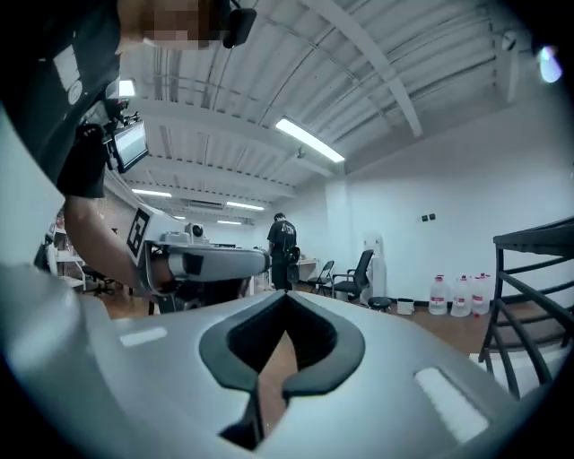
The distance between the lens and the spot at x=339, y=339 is 0.049 m.
